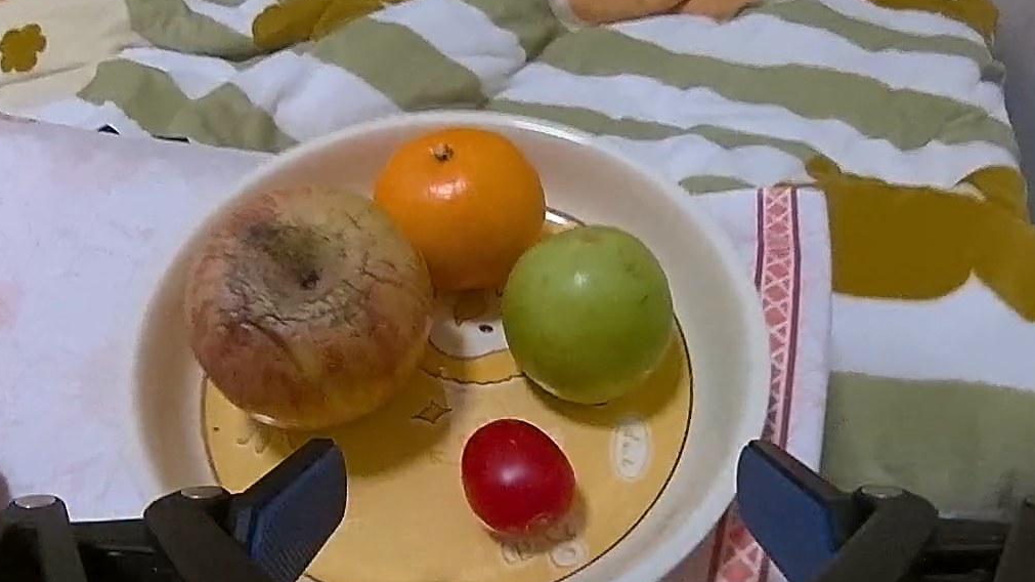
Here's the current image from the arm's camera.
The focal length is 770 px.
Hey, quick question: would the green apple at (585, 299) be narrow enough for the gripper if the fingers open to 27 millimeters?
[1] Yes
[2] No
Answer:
[2]
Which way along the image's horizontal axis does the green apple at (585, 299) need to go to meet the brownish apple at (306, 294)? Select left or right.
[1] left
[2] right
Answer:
[1]
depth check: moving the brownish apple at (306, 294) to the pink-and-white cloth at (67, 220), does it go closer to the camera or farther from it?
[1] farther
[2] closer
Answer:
[1]
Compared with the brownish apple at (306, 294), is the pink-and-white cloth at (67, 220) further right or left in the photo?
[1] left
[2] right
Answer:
[1]
